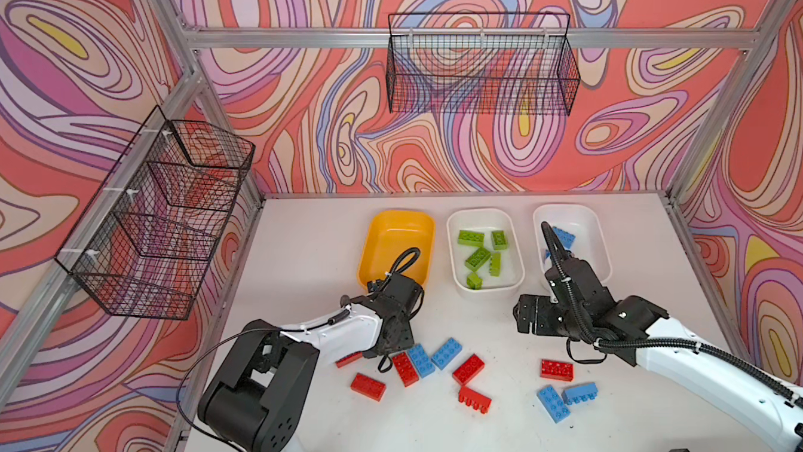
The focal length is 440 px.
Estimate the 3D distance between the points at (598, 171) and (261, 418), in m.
1.077
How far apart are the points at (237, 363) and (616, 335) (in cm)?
46.2
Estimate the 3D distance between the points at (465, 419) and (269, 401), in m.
0.483
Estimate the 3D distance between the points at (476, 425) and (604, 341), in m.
0.383
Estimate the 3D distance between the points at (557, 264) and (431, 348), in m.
0.418
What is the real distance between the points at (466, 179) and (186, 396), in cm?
85.6
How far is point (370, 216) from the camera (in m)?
1.138
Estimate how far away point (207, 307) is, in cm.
102.4
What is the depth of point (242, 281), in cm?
106.8
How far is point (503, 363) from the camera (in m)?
0.919
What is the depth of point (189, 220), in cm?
95.2
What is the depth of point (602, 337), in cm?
57.6
